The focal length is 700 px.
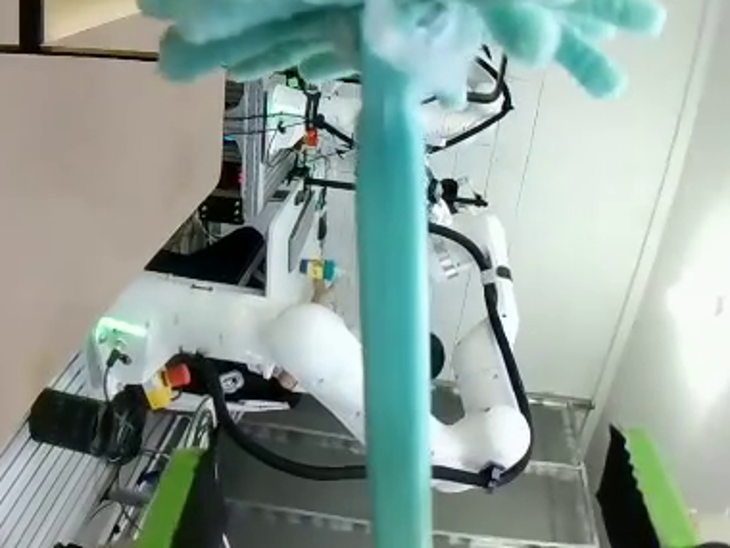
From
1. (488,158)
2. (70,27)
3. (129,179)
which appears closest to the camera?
(70,27)

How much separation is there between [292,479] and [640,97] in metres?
2.77

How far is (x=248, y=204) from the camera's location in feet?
7.10

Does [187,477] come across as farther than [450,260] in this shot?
No

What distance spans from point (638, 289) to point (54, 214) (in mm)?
3865

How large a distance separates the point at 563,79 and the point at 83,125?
128.03 inches

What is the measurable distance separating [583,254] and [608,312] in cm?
43.6

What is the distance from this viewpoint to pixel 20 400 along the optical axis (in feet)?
1.96

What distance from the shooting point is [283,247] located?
94.04 inches

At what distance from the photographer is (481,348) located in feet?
3.88

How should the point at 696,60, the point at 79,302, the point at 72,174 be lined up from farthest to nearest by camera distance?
the point at 696,60, the point at 79,302, the point at 72,174

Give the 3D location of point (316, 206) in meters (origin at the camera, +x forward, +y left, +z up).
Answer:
(2.807, 0.198, 0.272)

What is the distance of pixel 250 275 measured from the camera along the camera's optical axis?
2424mm

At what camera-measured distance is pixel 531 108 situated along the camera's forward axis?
141.03 inches

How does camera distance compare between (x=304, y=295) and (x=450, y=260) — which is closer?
(x=450, y=260)

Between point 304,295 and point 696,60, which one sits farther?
point 696,60

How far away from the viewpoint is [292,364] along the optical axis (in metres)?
1.00

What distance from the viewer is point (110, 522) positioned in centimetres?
114.8

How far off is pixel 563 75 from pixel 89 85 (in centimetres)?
324.0

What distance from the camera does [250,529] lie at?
3.31 metres

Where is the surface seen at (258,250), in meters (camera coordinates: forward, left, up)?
(2.590, 0.399, 0.086)

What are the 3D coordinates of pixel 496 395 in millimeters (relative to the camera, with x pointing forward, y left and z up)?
(1103, -213, -196)

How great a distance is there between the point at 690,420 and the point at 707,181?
116.4 centimetres
